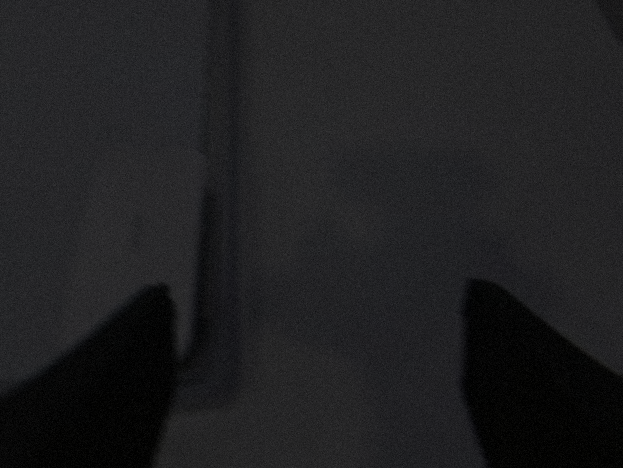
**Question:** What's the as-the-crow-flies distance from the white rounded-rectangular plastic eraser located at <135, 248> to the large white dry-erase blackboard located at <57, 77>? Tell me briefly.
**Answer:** Roughly 7.7 inches.

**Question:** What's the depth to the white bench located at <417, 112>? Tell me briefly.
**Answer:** The camera is 16.0 inches from the white bench located at <417, 112>.

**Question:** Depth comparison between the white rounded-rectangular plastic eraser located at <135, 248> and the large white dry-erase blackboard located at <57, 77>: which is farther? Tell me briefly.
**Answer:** The large white dry-erase blackboard is more distant.

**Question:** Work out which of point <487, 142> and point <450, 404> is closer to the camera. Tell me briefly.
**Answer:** Point <450, 404> is closer.

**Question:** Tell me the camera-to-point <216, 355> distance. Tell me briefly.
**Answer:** Looks like 11.6 inches.

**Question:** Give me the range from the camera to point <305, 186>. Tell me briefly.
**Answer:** About 14.6 inches from the camera.

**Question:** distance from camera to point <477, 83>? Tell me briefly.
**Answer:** The depth is 16.6 inches.

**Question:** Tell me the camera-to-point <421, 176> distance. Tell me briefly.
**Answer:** That's 14.8 inches.

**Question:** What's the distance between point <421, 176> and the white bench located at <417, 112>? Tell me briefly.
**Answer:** approx 2.2 inches

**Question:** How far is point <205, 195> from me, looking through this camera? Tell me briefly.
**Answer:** About 14.0 inches.

